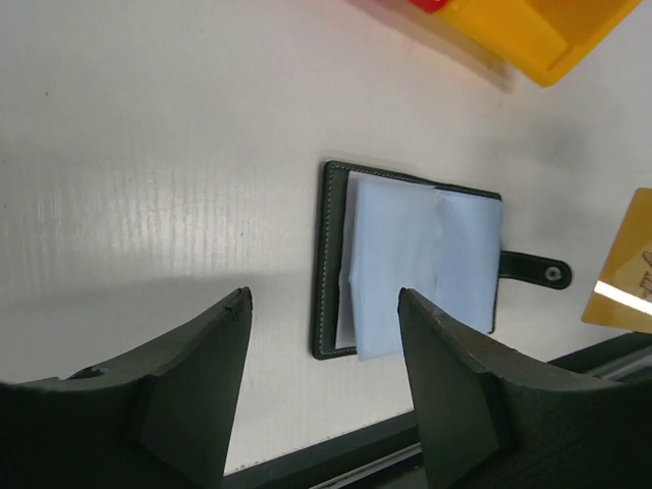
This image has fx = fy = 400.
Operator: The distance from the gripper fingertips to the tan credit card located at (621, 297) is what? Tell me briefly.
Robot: 7.6 in.
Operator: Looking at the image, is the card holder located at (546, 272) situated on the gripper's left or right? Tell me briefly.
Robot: Right, I think.
